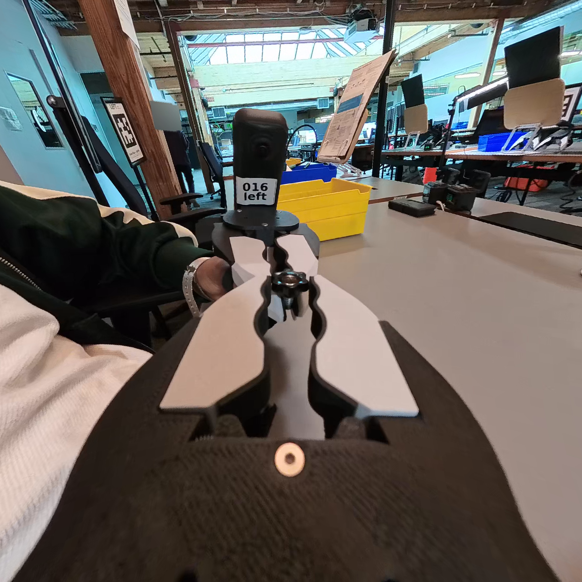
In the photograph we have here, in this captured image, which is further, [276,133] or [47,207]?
[47,207]

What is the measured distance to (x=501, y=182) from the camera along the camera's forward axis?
154.31 inches

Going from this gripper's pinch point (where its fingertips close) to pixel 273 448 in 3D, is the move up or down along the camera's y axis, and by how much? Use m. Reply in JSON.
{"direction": "down", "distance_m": 0.041}

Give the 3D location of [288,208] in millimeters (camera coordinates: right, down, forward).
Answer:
(-5, -165, 487)

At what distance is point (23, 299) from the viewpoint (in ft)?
0.769

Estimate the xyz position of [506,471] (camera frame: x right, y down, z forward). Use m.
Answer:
(0.145, 0.121, 0.164)

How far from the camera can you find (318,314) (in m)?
0.100

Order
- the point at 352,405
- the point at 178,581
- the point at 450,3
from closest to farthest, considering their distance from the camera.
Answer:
the point at 178,581 < the point at 352,405 < the point at 450,3

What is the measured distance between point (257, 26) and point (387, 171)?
141.47 inches

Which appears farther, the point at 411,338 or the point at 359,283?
the point at 359,283

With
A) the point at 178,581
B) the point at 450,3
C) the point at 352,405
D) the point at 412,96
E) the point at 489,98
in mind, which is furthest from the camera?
the point at 450,3

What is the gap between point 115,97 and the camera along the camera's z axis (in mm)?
1277

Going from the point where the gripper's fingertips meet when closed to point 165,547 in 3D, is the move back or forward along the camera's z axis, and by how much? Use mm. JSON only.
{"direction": "back", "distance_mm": 106}

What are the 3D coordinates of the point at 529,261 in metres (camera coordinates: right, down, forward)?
(0.388, -0.048, 0.397)

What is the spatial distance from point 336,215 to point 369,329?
47.1 cm

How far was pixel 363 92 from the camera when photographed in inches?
43.54

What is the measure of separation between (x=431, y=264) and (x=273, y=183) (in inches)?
12.67

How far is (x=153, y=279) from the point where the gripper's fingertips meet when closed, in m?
0.297

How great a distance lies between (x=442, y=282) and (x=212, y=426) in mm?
397

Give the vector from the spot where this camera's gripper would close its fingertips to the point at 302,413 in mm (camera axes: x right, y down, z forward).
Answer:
(10, 114, 67)

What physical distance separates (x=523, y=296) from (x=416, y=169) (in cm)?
353.7

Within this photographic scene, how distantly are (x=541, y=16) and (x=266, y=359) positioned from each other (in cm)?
879.1

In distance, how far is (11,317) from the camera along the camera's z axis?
0.202 m

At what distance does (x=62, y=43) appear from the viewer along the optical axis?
3958mm

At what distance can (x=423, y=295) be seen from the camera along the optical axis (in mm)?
345

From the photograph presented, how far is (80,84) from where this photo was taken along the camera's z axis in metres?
4.323

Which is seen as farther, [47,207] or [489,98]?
[489,98]
